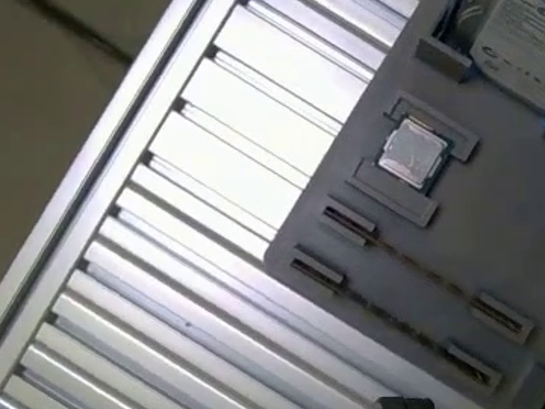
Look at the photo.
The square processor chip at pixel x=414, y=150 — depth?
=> 35.8 cm
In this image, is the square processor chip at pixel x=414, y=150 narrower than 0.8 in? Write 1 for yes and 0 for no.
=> 0
